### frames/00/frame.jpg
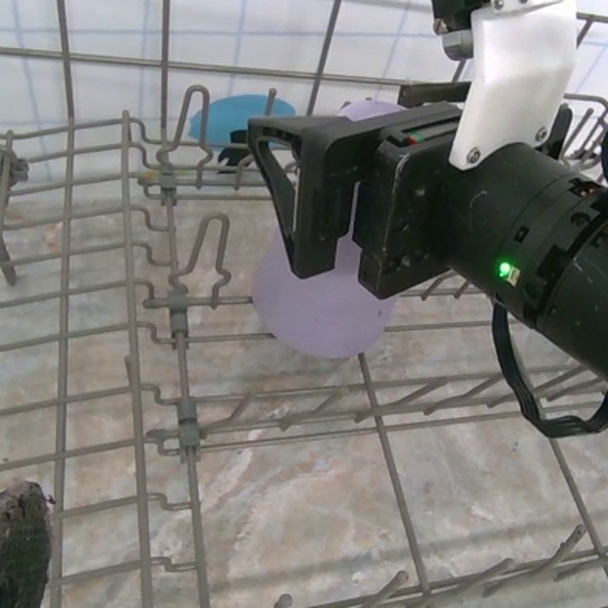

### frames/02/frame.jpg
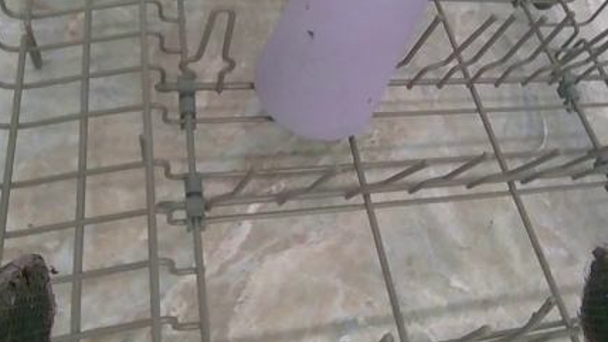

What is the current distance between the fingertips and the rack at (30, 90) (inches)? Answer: 13.9 in
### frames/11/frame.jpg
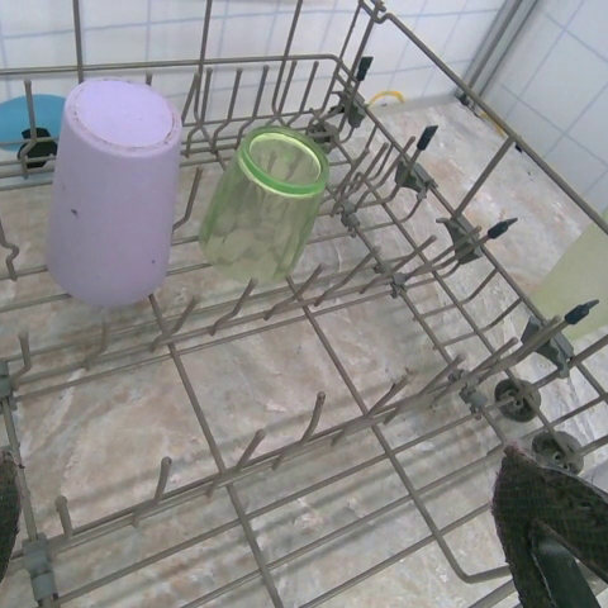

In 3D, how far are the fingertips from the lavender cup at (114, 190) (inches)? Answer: 8.1 in
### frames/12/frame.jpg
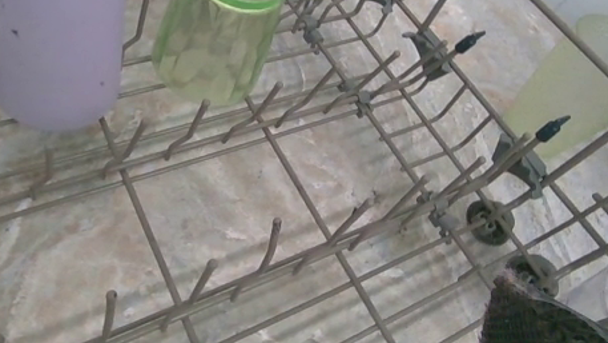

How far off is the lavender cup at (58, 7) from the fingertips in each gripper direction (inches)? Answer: 3.5 in to the left; 0.3 in up; 7.5 in forward
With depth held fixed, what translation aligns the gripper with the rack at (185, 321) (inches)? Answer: 1.0 in to the left; 6.2 in down
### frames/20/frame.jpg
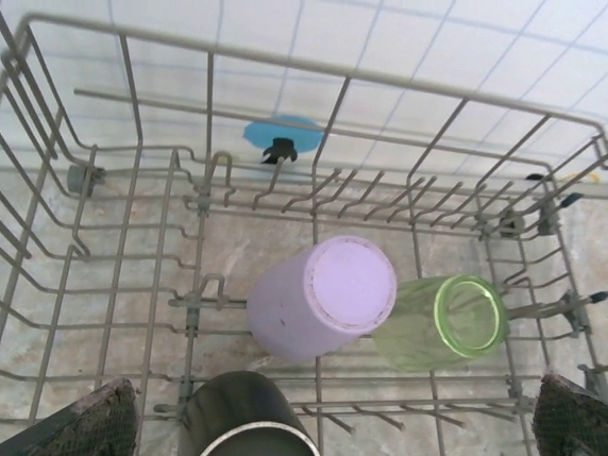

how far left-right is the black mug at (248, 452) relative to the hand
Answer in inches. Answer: 1.9 in to the left
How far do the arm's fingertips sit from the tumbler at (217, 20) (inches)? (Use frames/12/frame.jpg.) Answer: 9.7 in
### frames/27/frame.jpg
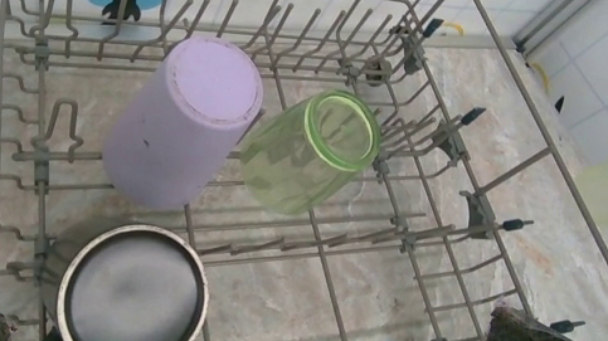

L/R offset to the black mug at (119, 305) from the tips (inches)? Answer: 2.6 in to the left
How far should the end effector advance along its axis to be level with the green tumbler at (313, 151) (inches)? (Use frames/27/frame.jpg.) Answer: 9.4 in
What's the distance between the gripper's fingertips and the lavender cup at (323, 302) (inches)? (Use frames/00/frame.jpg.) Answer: 9.1 in
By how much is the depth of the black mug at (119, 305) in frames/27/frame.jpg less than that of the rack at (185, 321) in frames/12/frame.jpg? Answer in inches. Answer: 1.7 in
